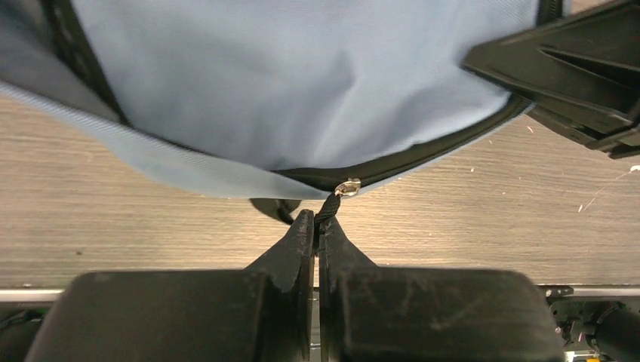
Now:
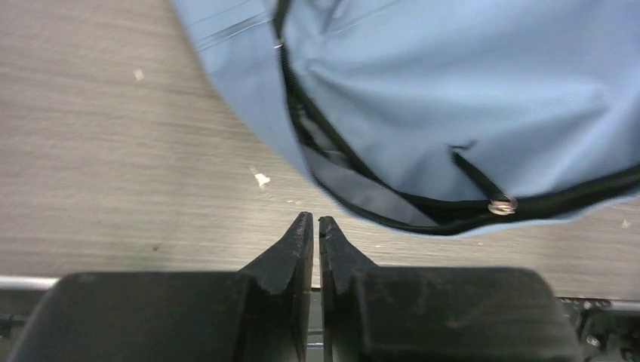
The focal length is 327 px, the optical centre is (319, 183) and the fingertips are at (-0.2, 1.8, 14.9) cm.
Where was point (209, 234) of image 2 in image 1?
[136, 236]
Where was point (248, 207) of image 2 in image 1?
[177, 206]
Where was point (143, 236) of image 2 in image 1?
[65, 240]
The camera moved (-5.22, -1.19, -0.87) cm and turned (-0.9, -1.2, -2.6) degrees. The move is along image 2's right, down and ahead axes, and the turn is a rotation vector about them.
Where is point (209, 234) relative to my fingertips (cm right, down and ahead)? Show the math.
In image 1: (136, 236)
Lens distortion: small
Corrected for the turn = (136, 236) rotated by (0.9, 1.2, 2.6) degrees = (143, 222)
Disparity in x = 143 - 209 = -66 px
Pixels from centre = 143 - 319 = -176 px
Depth = (focal length * move right - pixels from centre * move ahead) / disparity = (327 * (-5.22) - (-176) * (-0.87)) / (-66) = (-1706.94 - 153.12) / (-66) = -1860.06 / (-66) = 28.2 cm
Right of the camera = (x - centre x) * depth / focal length = (209 - 319) * 28.2 / 327 = -9.5 cm
Down from the camera = (y - centre y) * depth / focal length = (234 - 183) * 28.2 / 327 = 4.4 cm
From the fingertips = (right, down, depth) - fingertips = (-9.5, 4.4, 28.2) - (-0.2, 1.8, 14.9) = (-9.3, 2.6, 13.3) cm
Between the fingers? no
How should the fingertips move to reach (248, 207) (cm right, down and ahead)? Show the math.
In image 1: (177, 206)
Lens distortion: small
Corrected for the turn = (177, 206) rotated by (0.9, 1.2, 2.6) degrees = (184, 194)
Disparity in x = 184 - 248 = -64 px
Pixels from centre = 184 - 319 = -135 px
Depth = (focal length * move right - pixels from centre * move ahead) / disparity = (327 * (-5.22) - (-135) * (-0.87)) / (-64) = (-1706.94 - 117.45) / (-64) = -1824.39 / (-64) = 28.5 cm
Right of the camera = (x - centre x) * depth / focal length = (248 - 319) * 28.5 / 327 = -6.2 cm
Down from the camera = (y - centre y) * depth / focal length = (207 - 183) * 28.5 / 327 = 2.1 cm
From the fingertips = (right, down, depth) - fingertips = (-6.2, 2.1, 28.5) - (-0.2, 1.8, 14.9) = (-6.0, 0.3, 13.6) cm
Between the fingers? no
